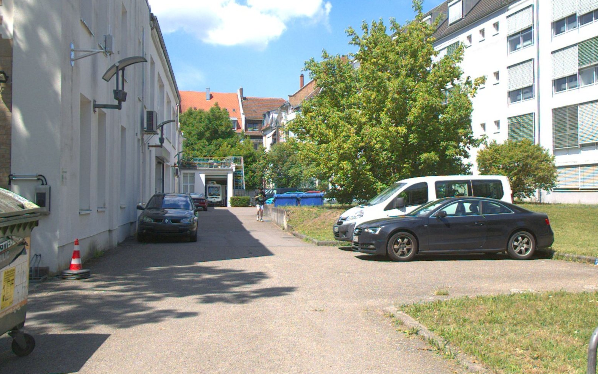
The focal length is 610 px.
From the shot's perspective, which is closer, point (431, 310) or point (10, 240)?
point (10, 240)

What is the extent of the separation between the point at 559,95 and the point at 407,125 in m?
13.4

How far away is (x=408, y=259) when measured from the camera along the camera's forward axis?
518 inches

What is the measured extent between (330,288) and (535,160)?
958 inches

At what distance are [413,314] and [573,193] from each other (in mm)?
29068

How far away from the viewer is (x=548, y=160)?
98.3 ft

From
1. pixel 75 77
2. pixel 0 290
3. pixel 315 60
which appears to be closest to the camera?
pixel 0 290

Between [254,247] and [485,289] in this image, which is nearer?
[485,289]

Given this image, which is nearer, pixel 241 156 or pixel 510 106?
pixel 510 106

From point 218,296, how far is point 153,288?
130 cm

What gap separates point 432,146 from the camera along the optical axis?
24.0m

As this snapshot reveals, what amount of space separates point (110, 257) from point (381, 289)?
7.51m

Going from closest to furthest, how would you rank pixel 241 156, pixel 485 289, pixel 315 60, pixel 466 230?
pixel 485 289
pixel 466 230
pixel 315 60
pixel 241 156

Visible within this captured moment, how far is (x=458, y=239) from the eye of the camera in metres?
13.3

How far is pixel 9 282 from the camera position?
5023 millimetres

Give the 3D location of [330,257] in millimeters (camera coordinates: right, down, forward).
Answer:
(762, 1590, 14652)

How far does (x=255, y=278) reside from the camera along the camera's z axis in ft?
34.7

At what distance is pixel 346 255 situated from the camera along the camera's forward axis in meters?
15.2

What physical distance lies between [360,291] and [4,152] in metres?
6.44

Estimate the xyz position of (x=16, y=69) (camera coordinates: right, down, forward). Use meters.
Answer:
(-4.79, -1.89, 10.49)

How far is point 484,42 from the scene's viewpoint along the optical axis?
41.2 m

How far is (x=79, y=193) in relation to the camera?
1201 centimetres

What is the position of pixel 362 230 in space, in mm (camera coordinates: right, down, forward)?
(1427, 929, 13727)
